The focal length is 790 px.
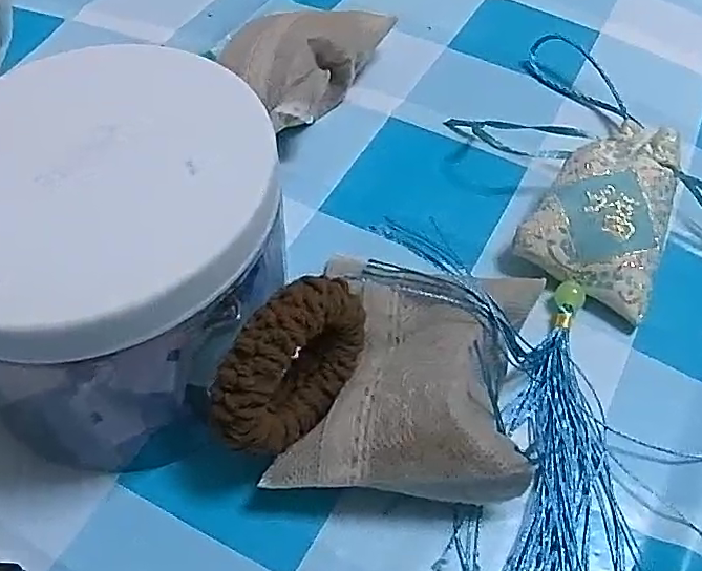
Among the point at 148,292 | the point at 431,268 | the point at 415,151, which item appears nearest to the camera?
the point at 148,292

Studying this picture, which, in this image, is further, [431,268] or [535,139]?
[535,139]

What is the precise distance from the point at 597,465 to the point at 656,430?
0.023 m

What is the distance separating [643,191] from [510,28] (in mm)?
127

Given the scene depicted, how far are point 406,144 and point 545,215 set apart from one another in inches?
2.58

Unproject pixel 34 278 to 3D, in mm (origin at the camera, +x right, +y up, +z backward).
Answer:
(-66, 3, -154)

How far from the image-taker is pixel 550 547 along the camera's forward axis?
19.0 centimetres

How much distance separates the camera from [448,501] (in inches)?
7.40

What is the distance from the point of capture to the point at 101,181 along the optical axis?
0.171m

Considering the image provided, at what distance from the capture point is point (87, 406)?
176 mm

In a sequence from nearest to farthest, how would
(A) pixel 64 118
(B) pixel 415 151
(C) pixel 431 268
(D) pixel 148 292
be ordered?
1. (D) pixel 148 292
2. (A) pixel 64 118
3. (C) pixel 431 268
4. (B) pixel 415 151

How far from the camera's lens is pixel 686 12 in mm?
357

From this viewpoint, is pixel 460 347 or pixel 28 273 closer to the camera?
pixel 28 273

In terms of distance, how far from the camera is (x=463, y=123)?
0.281 m

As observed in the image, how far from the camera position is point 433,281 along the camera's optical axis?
21.1 cm

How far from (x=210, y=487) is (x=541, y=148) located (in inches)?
6.81

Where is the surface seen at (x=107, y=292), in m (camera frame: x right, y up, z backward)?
(-0.049, -0.001, -0.153)

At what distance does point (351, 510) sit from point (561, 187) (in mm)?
122

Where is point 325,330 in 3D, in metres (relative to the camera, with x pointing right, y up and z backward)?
(-0.006, -0.011, -0.193)

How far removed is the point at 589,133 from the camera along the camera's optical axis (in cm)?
27.5

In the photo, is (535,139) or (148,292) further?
(535,139)

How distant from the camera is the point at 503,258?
9.79 inches

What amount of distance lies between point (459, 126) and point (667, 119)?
92 mm
